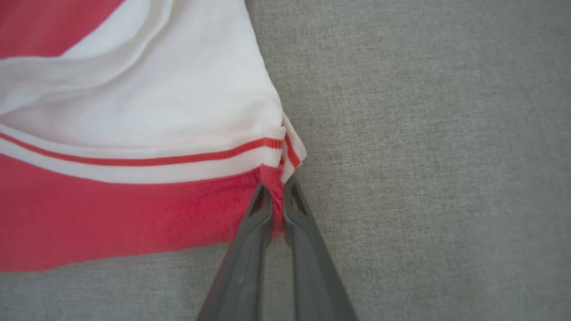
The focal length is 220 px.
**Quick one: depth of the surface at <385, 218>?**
100 millimetres

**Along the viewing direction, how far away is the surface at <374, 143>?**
105 millimetres

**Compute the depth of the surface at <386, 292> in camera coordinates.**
97 millimetres

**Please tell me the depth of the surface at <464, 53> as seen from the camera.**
111 millimetres

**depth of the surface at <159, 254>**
105 millimetres

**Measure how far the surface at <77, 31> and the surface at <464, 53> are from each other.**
216 millimetres

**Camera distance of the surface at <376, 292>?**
97 millimetres

